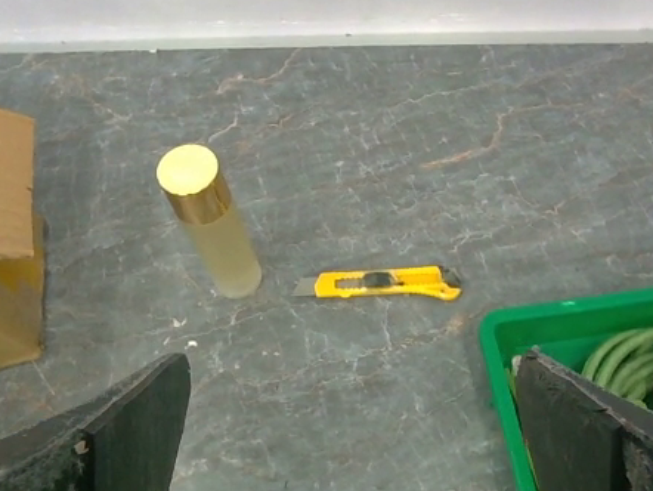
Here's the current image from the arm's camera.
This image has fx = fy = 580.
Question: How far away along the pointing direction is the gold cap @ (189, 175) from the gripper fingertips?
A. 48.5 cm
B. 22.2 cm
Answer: B

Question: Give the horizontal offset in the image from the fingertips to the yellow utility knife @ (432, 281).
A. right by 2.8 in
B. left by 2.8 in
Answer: A

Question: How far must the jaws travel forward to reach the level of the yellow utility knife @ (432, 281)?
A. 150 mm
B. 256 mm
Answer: B

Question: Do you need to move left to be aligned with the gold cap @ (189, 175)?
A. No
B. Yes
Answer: B

